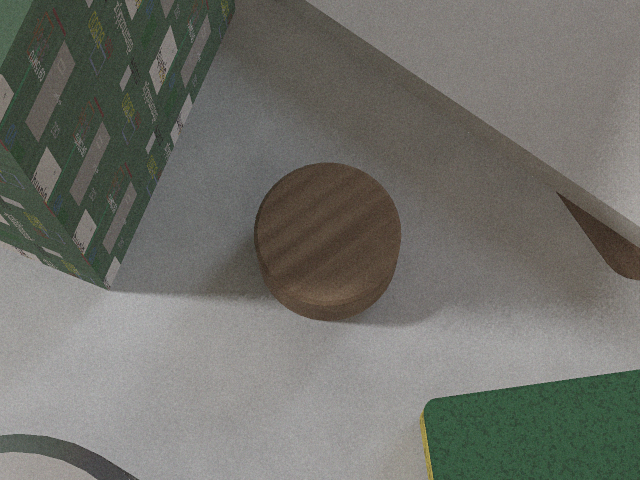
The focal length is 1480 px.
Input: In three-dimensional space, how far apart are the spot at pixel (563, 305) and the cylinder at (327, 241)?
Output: 73 mm.
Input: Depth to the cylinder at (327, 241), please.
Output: 404 mm.
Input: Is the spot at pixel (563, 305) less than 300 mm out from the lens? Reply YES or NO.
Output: NO.
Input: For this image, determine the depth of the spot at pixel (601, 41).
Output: 425 mm.
